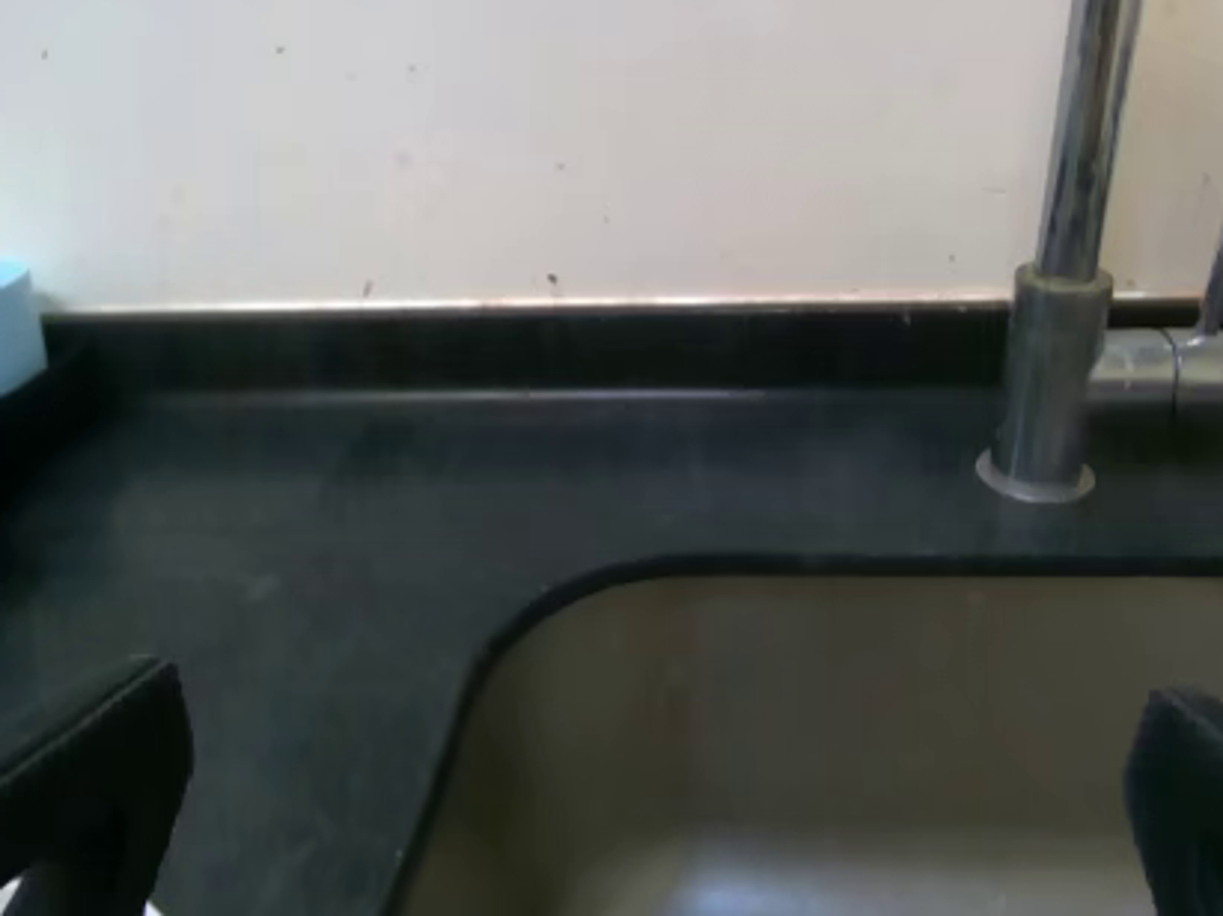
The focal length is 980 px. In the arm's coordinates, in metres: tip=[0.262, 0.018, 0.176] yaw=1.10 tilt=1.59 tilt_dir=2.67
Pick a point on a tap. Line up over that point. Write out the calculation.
Tap: at (1075, 200)
Going straight down, the gripper lands: below the image
Offset right in the image ≈ 0.144 m
Offset up in the image ≈ 0.284 m
Image right, in the arm's axes = (cos(yaw), sin(yaw)) = (cos(1.10), sin(1.10)) = (0.454, 0.891)
Image up, in the arm's axes = (-sin(yaw), cos(yaw)) = (-0.891, 0.454)
Move = offset right * image right + offset up * image up = 0.144 * (0.454, 0.891) + 0.284 * (-0.891, 0.454) = (-0.188, 0.257) m
Target = tip + move = (0.262, 0.018) + (-0.188, 0.257) = (0.074, 0.275) m
Distance to move = sqrt((-0.188)^2 + 0.257^2) = 0.318 m
Lined up to begin with (within 0.02 m)? 0.318 >= 0.02, so no
